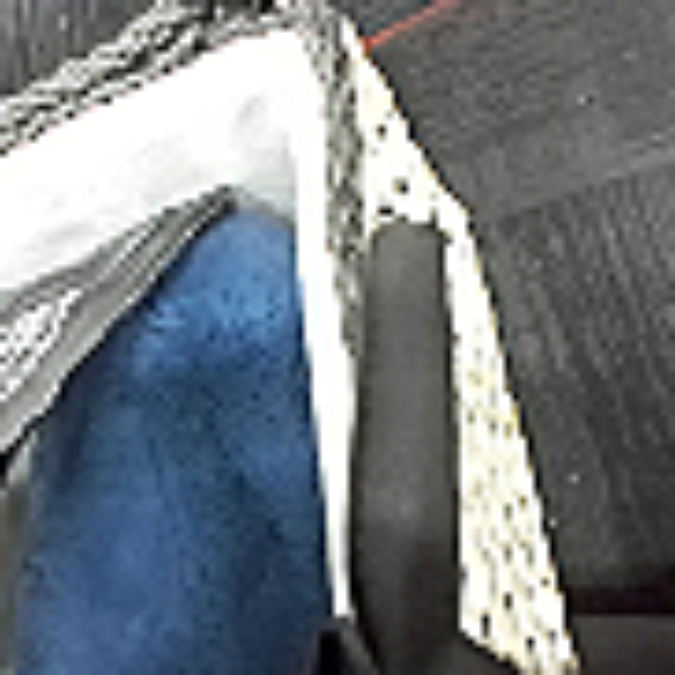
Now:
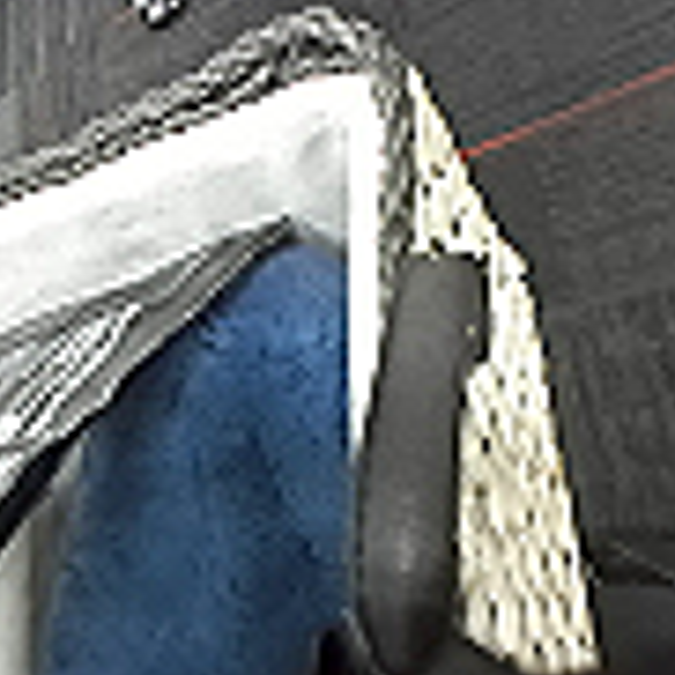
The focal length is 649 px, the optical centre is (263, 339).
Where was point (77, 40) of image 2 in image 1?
out of view
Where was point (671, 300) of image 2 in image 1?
[552, 213]
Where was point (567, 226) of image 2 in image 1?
[443, 136]
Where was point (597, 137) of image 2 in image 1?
[470, 33]
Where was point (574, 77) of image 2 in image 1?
out of view
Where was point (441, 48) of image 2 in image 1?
out of view
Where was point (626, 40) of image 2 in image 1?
out of view
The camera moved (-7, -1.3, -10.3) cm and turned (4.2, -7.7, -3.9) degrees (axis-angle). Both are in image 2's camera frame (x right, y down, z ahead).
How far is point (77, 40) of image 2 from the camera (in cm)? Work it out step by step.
Match in image 1: out of view, so can't triangulate
Depth ≈ 151.0 cm
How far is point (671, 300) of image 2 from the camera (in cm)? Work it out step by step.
Match in image 1: (552, 213)
Lens distortion: small
Without the rotation = (552, 213) rotated by (-4.2, 7.7, 3.9) degrees = (667, 279)
Parallax in y = 279 − 300 = -21 px
Pixels from centre = 279 − 339 = -60 px
Depth = (focal length × move down − pixels from centre × move ahead) ÷ parallax = (649 × (-1.3) − (-60) × (-10.3)) ÷ (-21) = (-843.7 − 618) ÷ (-21) = -1461.7 ÷ (-21) = 69.6 cm
